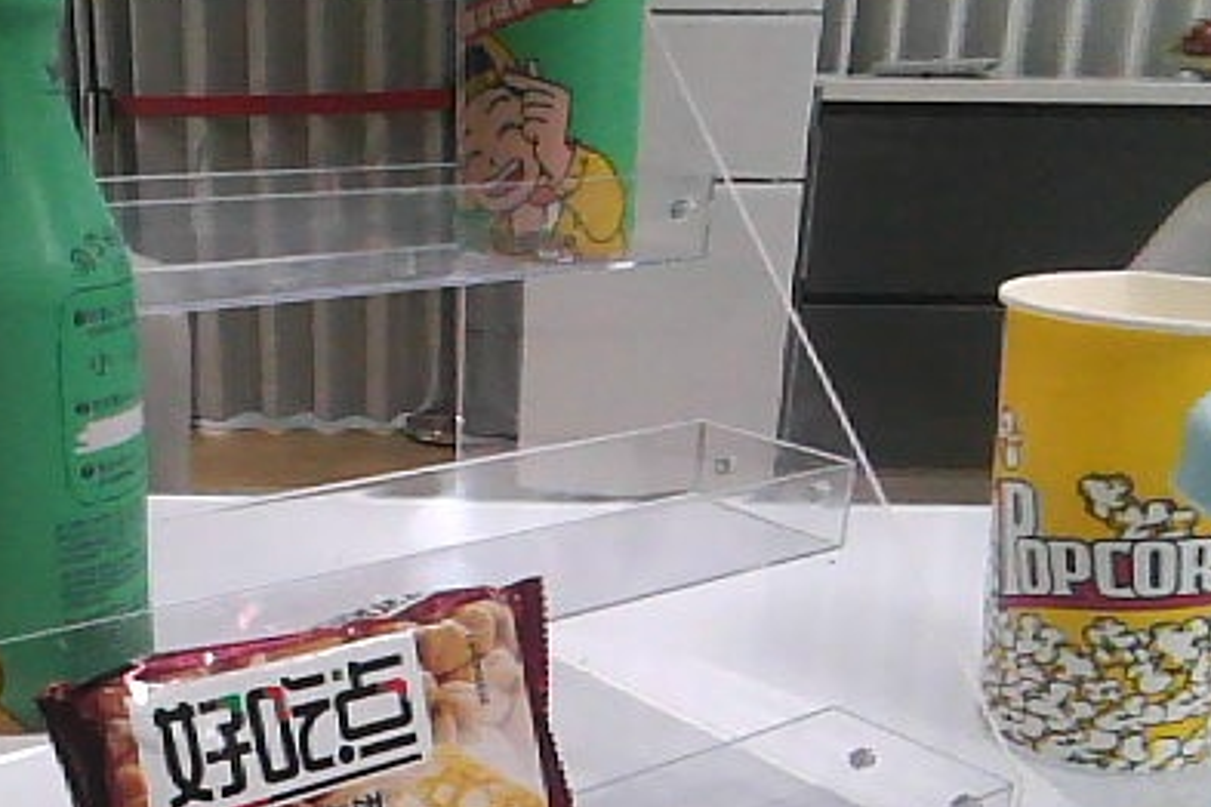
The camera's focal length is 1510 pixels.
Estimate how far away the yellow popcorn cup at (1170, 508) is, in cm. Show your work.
Real size ≈ 19.1 cm
Edge pixels: (1159, 768), (1181, 279)
Size in pixels = √((1181 - 1159)² + (768 - 279)²) = 489 px
Depth = focal length · real size / size in pixels = 1510 · 19.1 / 489 = 59.0 cm
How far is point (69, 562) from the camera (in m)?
0.372
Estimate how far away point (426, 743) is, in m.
0.390
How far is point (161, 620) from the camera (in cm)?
38.6
